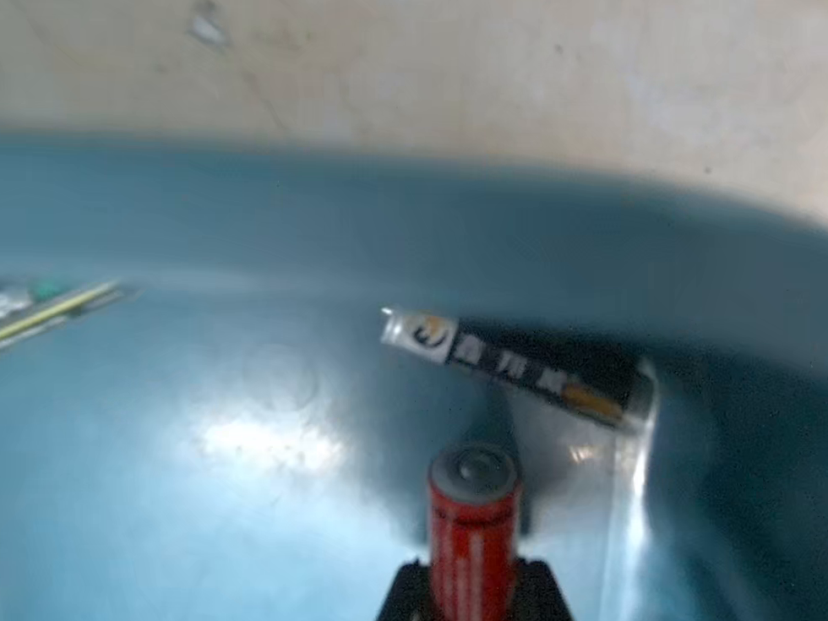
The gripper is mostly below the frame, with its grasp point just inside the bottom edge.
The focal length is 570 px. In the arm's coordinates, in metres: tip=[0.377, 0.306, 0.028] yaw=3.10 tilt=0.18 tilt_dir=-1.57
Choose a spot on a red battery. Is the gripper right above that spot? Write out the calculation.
Red battery: pixel (475, 513)
Where the gripper would land: (475, 603)
Error right in the image ~ -0.001 m
Error up in the image ~ 0.026 m
Image right, in the arm's axes = (cos(yaw), sin(yaw)) = (cos(3.10), sin(3.10)) = (-0.999, 0.042)
Image up, in the arm's axes = (-sin(yaw), cos(yaw)) = (-0.042, -0.999)
Move = error right * image right + error up * image up = -0.001 * (-0.999, 0.042) + 0.026 * (-0.042, -0.999) = (0.000, -0.026) m
New position = tip + move = (0.377, 0.306) + (0.000, -0.026) = (0.377, 0.280) m
Length of the move = sqrt(0.000**2 + (-0.026)**2) = 0.026 m
Lined up (within 0.02 m)? 0.026 >= 0.02, so no
